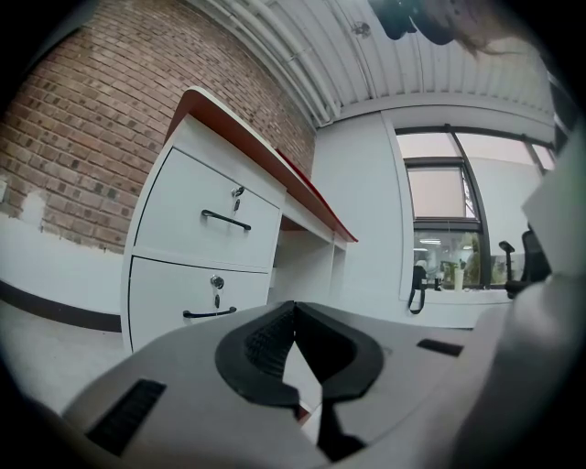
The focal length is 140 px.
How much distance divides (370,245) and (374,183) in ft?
2.223

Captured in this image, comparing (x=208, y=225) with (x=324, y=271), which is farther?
(x=324, y=271)

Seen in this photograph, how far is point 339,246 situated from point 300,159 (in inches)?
48.09

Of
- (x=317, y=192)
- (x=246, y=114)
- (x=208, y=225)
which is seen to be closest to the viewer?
(x=208, y=225)

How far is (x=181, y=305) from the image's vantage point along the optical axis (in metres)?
0.192

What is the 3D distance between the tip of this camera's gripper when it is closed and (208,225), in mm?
222

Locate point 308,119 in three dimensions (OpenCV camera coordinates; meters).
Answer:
(0.253, -1.763, 1.758)

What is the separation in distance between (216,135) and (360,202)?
4.642 feet

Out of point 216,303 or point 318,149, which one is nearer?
point 216,303

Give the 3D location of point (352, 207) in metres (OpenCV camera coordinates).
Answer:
(0.644, -0.284, 1.372)

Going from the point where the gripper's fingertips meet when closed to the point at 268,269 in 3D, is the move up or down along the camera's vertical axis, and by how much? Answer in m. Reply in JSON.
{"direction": "down", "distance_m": 0.044}

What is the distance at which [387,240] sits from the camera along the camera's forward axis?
1112 mm

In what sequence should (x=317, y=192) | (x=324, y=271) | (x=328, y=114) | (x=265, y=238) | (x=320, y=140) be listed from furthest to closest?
(x=320, y=140)
(x=328, y=114)
(x=324, y=271)
(x=317, y=192)
(x=265, y=238)

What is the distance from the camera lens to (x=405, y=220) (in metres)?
1.061

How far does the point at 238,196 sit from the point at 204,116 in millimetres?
179

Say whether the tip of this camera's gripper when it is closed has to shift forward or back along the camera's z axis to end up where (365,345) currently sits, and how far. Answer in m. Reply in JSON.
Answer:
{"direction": "back", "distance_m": 0.064}

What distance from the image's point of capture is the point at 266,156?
299 mm

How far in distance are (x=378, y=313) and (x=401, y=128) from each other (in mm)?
2532

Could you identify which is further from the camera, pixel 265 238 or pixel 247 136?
pixel 265 238

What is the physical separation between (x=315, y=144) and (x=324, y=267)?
1.985 m

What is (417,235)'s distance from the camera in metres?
1.178

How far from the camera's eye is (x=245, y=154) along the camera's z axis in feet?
0.976

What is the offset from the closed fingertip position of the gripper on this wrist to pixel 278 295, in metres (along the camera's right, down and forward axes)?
(-0.098, 0.378, 0.821)

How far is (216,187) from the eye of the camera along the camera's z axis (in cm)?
25.0

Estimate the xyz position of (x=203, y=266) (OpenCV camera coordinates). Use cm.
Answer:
(-16.5, 6.0, 23.2)

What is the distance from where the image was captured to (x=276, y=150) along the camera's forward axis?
0.297 meters

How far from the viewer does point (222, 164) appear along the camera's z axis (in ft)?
0.835
